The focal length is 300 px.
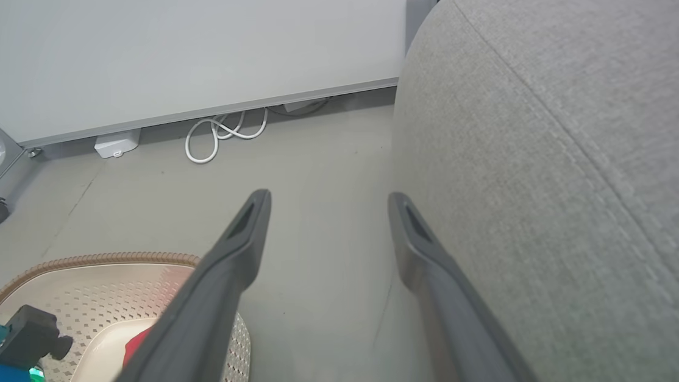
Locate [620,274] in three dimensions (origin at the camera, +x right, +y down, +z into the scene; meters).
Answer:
(0.085, 0.025, 0.089)

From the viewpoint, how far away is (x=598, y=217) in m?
0.099

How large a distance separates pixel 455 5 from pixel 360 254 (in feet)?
1.133

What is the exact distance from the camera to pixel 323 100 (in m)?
0.724

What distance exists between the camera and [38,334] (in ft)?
0.649

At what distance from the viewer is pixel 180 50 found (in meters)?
0.533

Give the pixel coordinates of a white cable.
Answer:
(221,136)

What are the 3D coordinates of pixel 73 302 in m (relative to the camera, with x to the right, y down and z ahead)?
(-0.338, 0.142, 0.359)

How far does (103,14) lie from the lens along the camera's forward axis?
0.472 meters

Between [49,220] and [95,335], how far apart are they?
354 mm

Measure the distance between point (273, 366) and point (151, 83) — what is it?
56.6 centimetres

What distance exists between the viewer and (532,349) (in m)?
0.109

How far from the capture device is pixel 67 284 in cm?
34.0

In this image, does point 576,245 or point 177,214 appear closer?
point 576,245

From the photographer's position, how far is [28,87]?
553mm

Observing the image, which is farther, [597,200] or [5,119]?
[5,119]

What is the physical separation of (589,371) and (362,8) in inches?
22.30

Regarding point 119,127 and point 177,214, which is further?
point 119,127
